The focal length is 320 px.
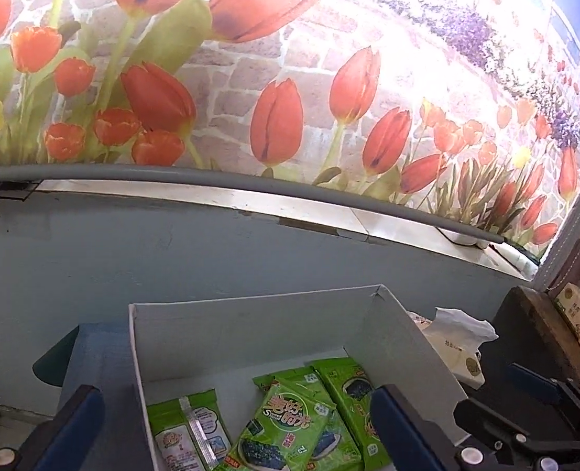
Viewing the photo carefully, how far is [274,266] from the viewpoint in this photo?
0.460m

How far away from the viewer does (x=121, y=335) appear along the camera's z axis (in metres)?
0.334

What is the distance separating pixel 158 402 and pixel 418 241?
0.466 m

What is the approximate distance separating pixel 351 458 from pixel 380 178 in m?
0.340

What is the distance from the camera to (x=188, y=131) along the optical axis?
31.6cm

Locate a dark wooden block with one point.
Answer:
(544, 330)

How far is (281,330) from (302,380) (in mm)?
67

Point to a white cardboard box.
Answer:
(152, 351)

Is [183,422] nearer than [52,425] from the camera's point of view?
No

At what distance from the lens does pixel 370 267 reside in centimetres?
50.0

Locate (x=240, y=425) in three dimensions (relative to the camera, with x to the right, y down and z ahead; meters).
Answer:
(-0.045, 0.187, 0.277)

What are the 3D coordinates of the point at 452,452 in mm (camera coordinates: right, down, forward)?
(48, 55, 65)

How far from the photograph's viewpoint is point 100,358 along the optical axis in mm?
295

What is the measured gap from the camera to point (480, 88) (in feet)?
1.218

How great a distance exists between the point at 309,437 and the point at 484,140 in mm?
480

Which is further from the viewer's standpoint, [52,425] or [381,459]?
[381,459]

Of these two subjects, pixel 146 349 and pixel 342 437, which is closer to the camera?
pixel 146 349

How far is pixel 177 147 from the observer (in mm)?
321

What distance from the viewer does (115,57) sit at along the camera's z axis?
24.9cm
